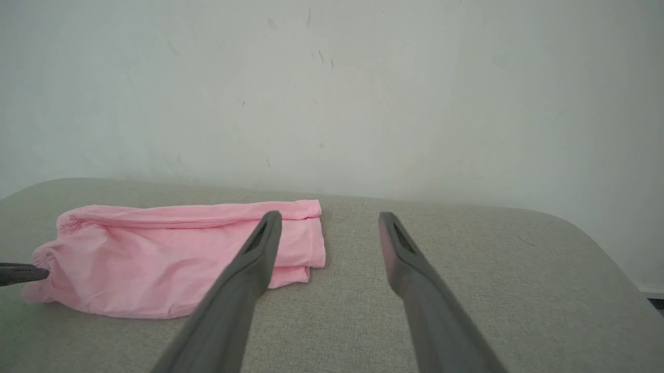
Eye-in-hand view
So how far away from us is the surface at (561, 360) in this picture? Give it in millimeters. 212 millimetres
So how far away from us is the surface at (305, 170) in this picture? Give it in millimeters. 565 millimetres
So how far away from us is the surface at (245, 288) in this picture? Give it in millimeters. 72 millimetres
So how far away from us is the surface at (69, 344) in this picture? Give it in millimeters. 223 millimetres
